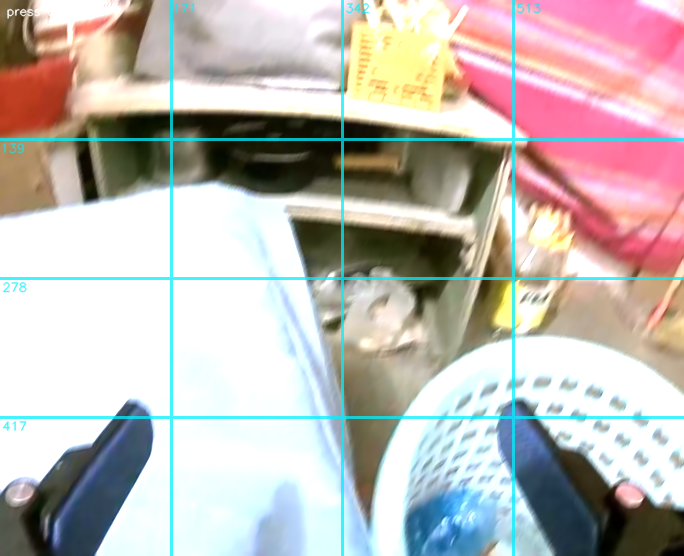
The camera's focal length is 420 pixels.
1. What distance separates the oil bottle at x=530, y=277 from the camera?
Roughly 0.949 m from the viewpoint.
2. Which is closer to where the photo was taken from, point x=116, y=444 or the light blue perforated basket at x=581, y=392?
It looks like point x=116, y=444 is nearer.
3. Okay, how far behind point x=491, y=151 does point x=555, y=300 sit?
Just about 0.538 m.
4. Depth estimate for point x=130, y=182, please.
Depth: 0.772 m.
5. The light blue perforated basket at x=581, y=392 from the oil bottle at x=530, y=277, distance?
Straight line: 0.741 m.
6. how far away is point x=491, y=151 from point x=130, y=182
My estimate is 0.697 m.
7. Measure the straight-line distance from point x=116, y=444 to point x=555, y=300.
Somewhere around 1.331 m.
